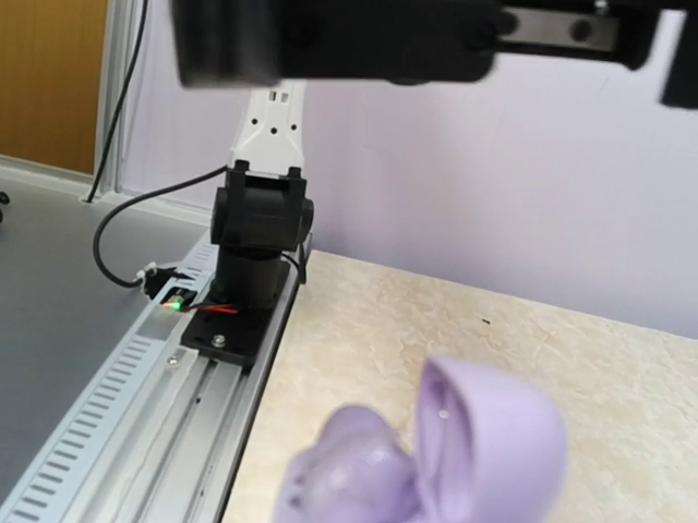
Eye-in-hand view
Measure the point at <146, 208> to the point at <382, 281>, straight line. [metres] The distance is about 0.328 m.
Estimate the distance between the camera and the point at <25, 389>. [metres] It's 0.388 m away.
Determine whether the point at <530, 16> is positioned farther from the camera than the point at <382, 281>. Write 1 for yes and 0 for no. 0
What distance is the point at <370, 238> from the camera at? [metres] It's about 0.766 m away.
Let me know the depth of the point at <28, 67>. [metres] The depth is 1.047 m.
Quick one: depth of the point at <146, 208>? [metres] Around 0.721 m.
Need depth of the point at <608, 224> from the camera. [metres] It's 0.730 m away.
